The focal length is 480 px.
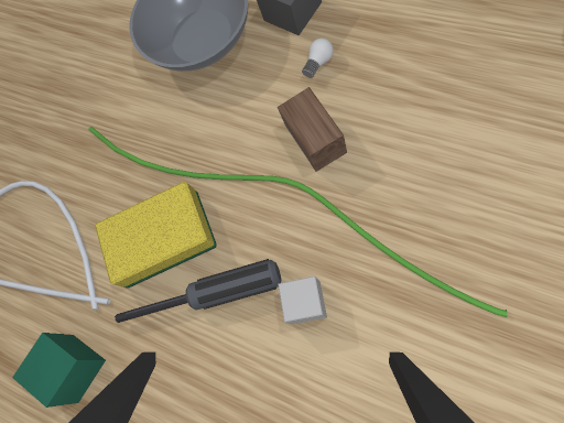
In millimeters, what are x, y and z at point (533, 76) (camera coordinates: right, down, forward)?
(205, -110, 388)

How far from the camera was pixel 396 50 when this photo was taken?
0.42 meters

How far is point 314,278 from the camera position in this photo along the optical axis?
1.146ft

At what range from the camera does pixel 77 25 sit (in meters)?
0.51

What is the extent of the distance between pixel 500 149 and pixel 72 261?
0.38m

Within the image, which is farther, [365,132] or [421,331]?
[365,132]

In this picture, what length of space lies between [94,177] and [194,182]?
4.03 inches

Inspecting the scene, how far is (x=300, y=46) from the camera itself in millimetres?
444

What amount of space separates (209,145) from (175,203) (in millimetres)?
70

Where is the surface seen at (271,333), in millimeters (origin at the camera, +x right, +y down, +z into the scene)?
(-8, 95, 373)

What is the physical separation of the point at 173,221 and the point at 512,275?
0.862ft

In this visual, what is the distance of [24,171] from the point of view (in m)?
0.47

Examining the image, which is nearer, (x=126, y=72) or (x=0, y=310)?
(x=0, y=310)

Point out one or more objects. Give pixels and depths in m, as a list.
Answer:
- screwdriver (217, 289): 0.369 m
- bulb (317, 56): 0.416 m
- cube (302, 301): 0.346 m
- sponge (154, 236): 0.389 m
- block (313, 129): 0.376 m

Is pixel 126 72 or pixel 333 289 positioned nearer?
pixel 333 289

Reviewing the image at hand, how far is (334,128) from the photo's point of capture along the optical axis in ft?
1.22

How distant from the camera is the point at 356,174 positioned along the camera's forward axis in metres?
0.40

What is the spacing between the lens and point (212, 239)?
0.40 m
